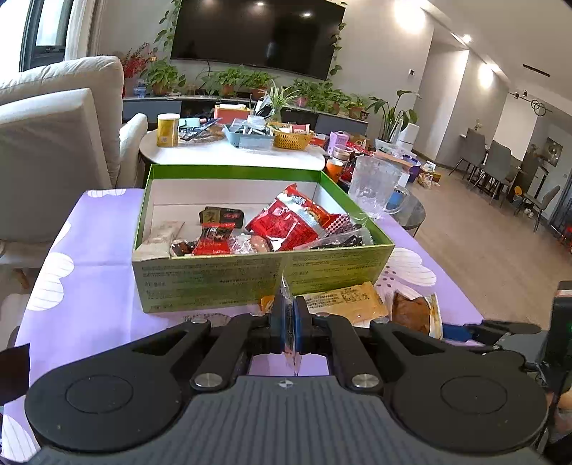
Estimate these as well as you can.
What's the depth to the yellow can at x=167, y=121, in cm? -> 83 centimeters.
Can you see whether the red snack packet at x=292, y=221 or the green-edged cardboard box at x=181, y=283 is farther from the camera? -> The red snack packet.
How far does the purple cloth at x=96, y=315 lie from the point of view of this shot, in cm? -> 21 centimeters.
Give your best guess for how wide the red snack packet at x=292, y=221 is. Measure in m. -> 0.07 meters.
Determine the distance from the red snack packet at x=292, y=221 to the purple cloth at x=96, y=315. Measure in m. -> 0.24 meters.
